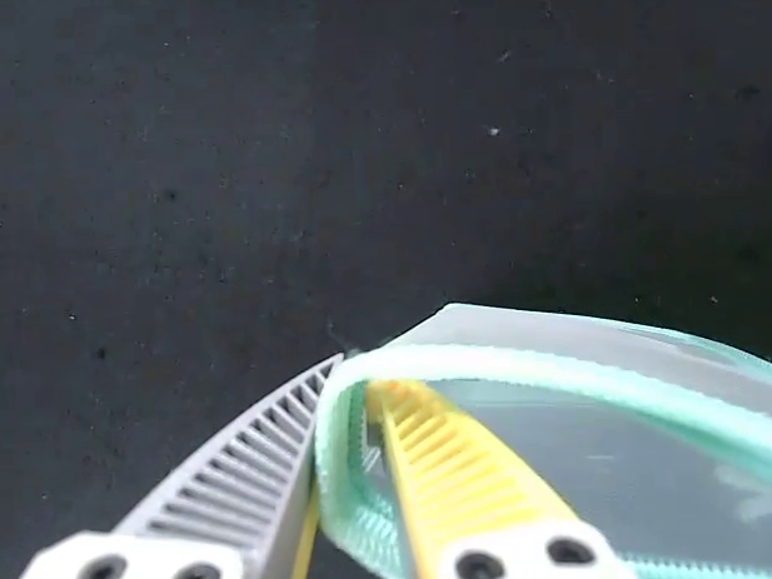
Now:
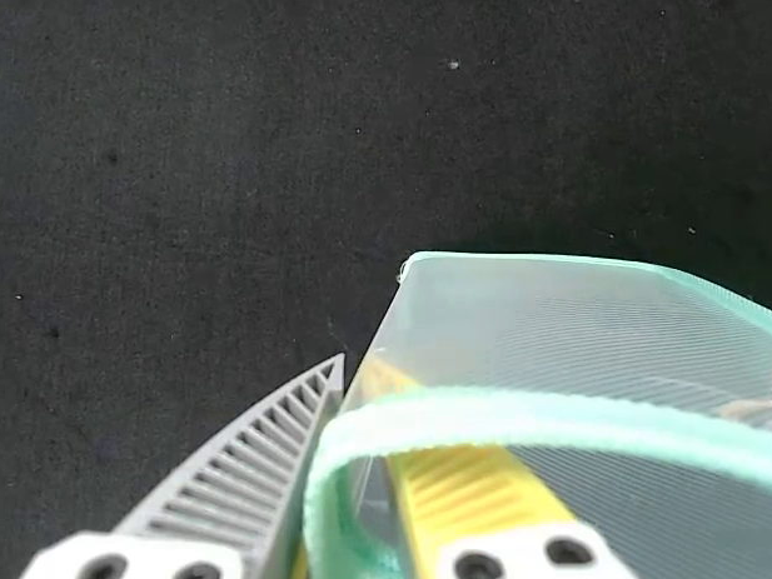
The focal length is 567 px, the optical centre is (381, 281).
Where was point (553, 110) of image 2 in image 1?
[584, 179]
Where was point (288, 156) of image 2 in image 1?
[334, 205]
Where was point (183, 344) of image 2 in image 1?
[221, 373]
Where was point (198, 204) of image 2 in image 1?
[247, 243]
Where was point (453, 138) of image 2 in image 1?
[489, 198]
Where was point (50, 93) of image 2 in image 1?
[121, 133]
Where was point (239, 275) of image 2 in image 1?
[279, 312]
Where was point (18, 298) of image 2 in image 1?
[71, 318]
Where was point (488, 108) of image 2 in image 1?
[523, 172]
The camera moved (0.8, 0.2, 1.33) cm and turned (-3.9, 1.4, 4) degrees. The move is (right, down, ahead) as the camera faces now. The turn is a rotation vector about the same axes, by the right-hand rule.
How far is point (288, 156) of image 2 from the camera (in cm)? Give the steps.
In image 1: (334, 205)
Lens distortion: small
Corrected for the turn = (334, 205) rotated by (3.9, -1.4, -4) degrees = (313, 169)
Parallax in x = 313 - 288 = 25 px
Pixels from centre = 313 - 381 = -68 px
Depth = (focal length × move right - pixels from centre × move ahead) / parallax = (567 × 0.8 - (-68) × 1.33) / 25 = (453.6 - (-90.44)) / 25 = 544.04 / 25 = 21.8 cm
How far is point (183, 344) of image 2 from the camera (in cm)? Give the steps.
In image 1: (221, 373)
Lens distortion: small
Corrected for the turn = (221, 373) rotated by (3.9, -1.4, -4) degrees = (213, 346)
Parallax in x = 213 - 183 = 30 px
Pixels from centre = 213 - 381 = -168 px
Depth = (focal length × move right - pixels from centre × move ahead) / parallax = (567 × 0.8 - (-168) × 1.33) / 30 = (453.6 - (-223.44)) / 30 = 677.04 / 30 = 22.6 cm
